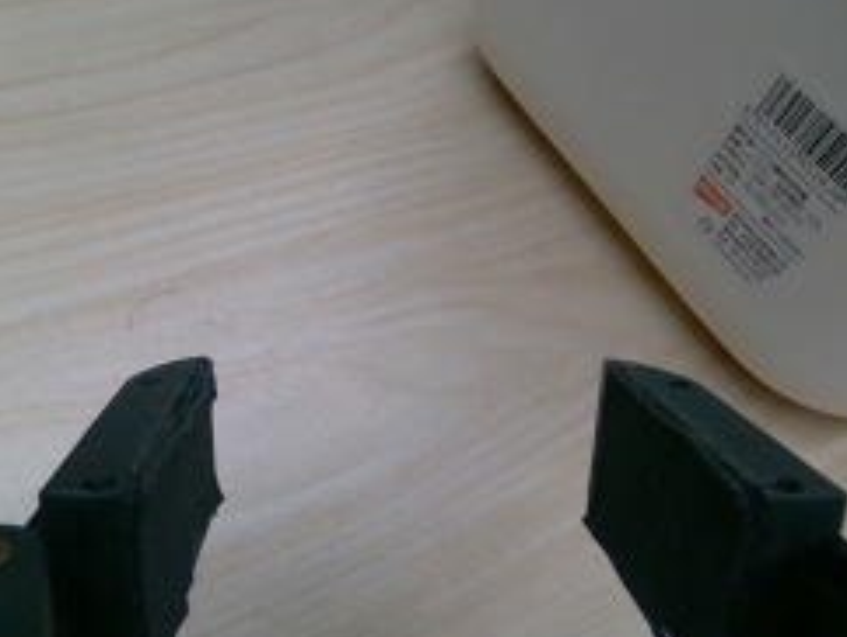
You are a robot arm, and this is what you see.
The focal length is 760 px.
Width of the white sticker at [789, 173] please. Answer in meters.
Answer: Looks like 0.034 m.
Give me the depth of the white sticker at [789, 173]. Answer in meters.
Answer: The white sticker at [789, 173] sits about 0.140 m away.
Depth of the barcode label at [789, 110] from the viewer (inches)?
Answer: I'd say 5.3 in.
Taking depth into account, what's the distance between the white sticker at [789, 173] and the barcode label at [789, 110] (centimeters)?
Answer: Just about 1.1 cm.
